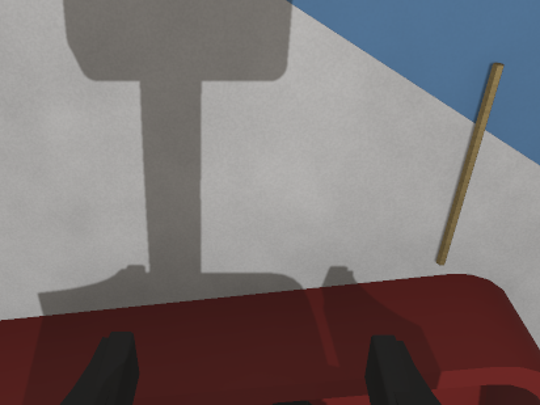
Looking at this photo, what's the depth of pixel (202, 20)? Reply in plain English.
140 mm.
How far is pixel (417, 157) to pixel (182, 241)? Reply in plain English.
approx 77 mm
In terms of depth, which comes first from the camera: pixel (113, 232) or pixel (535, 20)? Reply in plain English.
It looks like pixel (535, 20) is nearer.
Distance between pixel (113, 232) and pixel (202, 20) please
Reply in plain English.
It comes to 73 mm.
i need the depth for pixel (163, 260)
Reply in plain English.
Estimated at 179 mm.
